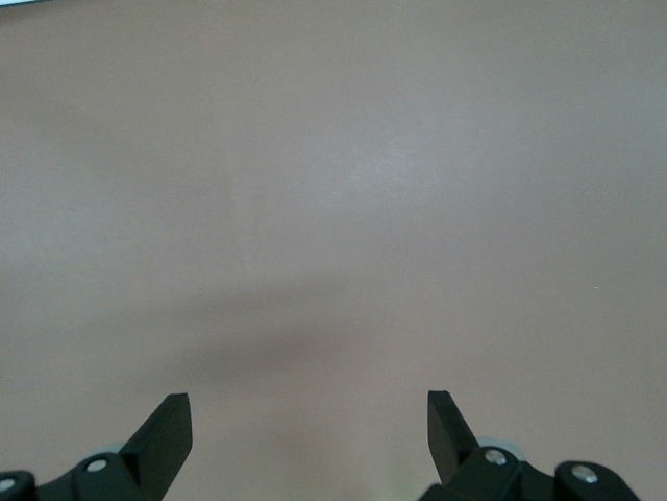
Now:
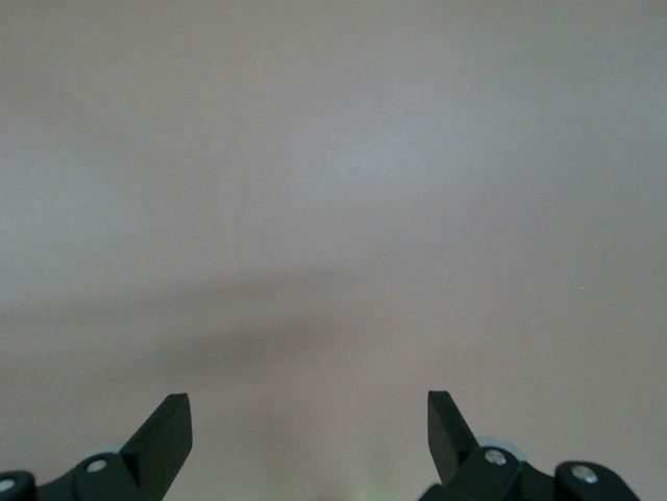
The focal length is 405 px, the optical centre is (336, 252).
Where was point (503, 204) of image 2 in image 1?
[516, 206]
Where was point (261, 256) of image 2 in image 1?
[278, 266]
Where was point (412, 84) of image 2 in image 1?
[422, 92]
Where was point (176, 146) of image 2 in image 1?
[193, 161]
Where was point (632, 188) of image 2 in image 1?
[643, 187]
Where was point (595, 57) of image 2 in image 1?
[601, 61]
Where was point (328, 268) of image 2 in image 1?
[345, 276]
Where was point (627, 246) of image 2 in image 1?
[641, 245]
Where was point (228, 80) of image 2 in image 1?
[242, 95]
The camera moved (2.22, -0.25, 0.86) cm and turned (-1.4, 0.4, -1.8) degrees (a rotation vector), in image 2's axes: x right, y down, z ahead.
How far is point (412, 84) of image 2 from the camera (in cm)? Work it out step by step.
Match in image 1: (422, 92)
Lens distortion: small
With the camera's turn undone = (422, 92) rotated by (1.4, -0.4, 1.8) degrees = (425, 83)
Parallax in x = 425 - 412 = 13 px
Pixels from centre = 425 - 336 = 89 px
Depth = (focal length × move right - pixels from centre × move ahead) / parallax = (405 × 2.22 - 89 × 0.86) / 13 = (899.1 - 76.54) / 13 = 822.56 / 13 = 63.3 cm
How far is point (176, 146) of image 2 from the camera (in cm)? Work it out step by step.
Match in image 1: (193, 161)
Lens distortion: small
With the camera's turn undone = (193, 161) rotated by (1.4, -0.4, 1.8) degrees = (192, 146)
Parallax in x = 192 - 176 = 16 px
Pixels from centre = 192 - 336 = -144 px
Depth = (focal length × move right - pixels from centre × move ahead) / parallax = (405 × 2.22 - (-144) × 0.86) / 16 = (899.1 - (-123.84)) / 16 = 1022.94 / 16 = 63.9 cm
